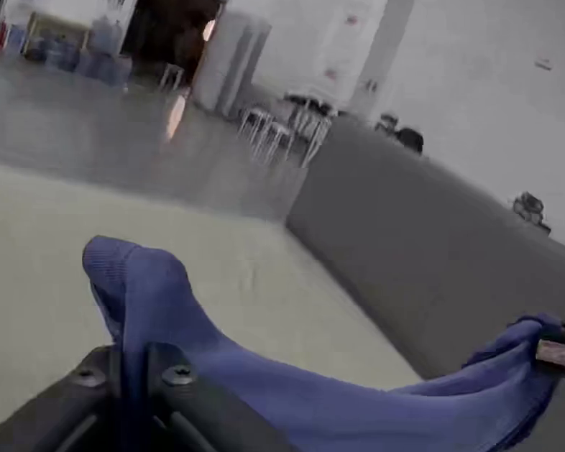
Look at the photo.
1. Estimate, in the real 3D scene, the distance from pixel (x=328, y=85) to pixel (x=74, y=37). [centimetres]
510.9 cm
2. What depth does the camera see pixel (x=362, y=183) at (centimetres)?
143.7 cm
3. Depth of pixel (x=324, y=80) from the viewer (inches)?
327.7 in
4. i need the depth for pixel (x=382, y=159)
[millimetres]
1386 mm
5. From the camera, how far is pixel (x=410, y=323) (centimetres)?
121.5 cm
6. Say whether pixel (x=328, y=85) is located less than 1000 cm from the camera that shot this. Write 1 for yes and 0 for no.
1
